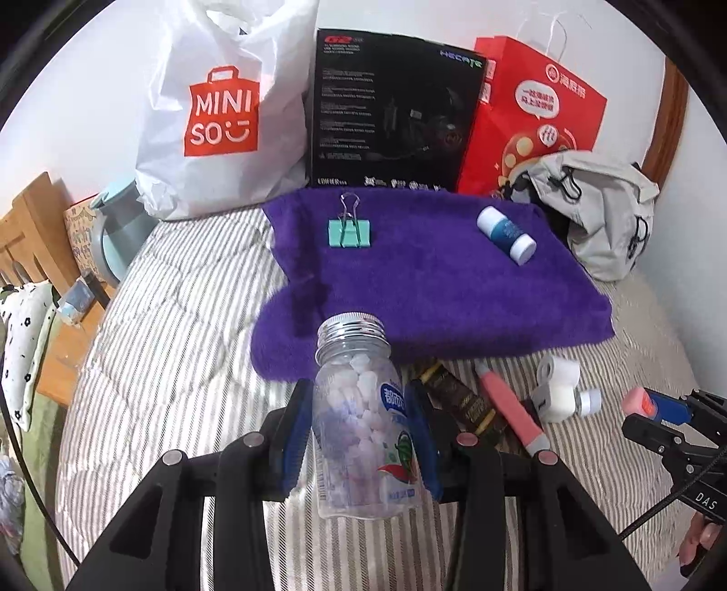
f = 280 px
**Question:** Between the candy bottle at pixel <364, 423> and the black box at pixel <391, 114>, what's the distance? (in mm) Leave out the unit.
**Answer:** 346

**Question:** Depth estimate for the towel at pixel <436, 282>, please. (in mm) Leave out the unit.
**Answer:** 258

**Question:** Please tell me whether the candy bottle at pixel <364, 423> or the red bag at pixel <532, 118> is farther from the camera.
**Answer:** red bag

